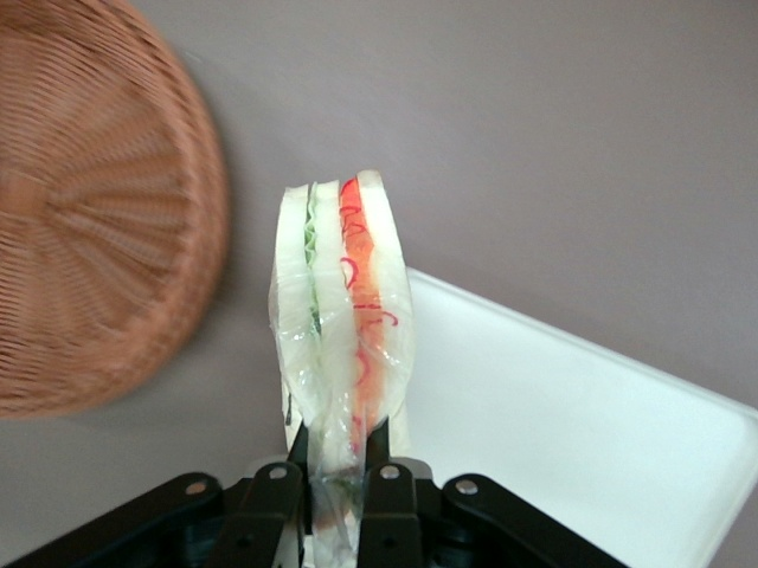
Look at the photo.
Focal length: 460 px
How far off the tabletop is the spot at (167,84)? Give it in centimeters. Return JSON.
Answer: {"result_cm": 6.0}
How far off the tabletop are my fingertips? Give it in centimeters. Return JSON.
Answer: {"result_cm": 20.4}
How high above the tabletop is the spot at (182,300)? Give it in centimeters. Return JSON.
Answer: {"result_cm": 5.0}
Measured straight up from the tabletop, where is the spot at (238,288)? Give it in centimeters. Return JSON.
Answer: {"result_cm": 0.0}
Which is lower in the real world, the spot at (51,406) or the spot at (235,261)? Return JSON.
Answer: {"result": "spot at (235,261)"}
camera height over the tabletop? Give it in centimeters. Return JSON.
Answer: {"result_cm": 35.7}
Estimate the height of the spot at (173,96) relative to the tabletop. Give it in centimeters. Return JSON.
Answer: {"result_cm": 6.0}
